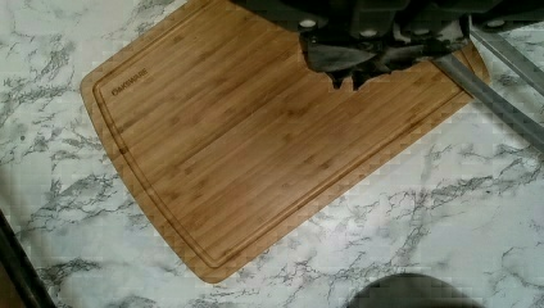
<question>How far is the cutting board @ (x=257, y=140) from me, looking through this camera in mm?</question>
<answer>451</answer>
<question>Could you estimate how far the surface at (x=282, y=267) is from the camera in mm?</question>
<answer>452</answer>
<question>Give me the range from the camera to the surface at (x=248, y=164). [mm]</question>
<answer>448</answer>
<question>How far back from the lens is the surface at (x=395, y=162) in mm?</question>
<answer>459</answer>
